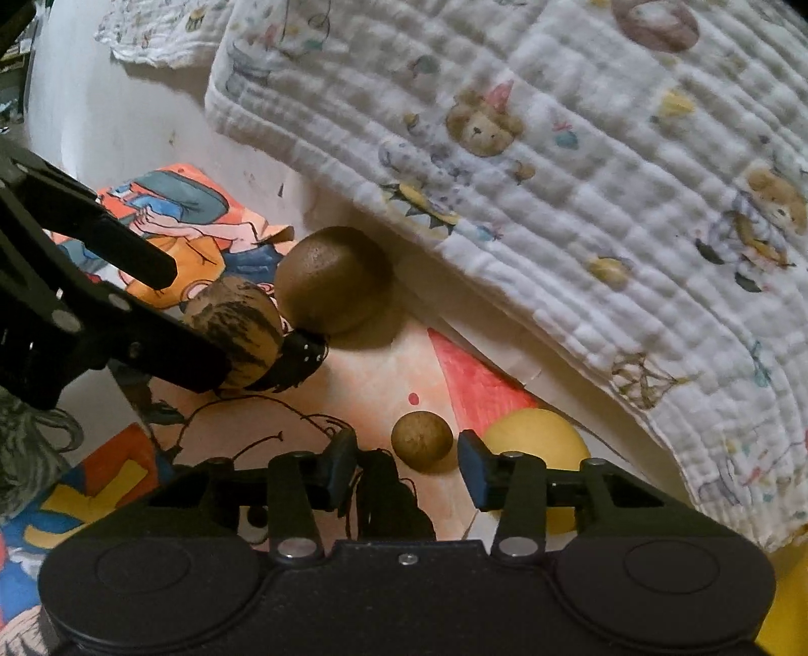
Tell me the distance from the viewpoint to the kiwi at column 422, row 438. (Unit: centimetres) Answer in JSON.

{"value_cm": 16.9}

How wide does the kiwi at column 422, row 438 measure, in centimetres? Answer in JSON.

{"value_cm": 2.7}

How far back from the lens is the blanket at column 604, row 162, in centimetres? Answer in JSON.

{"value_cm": 11.8}

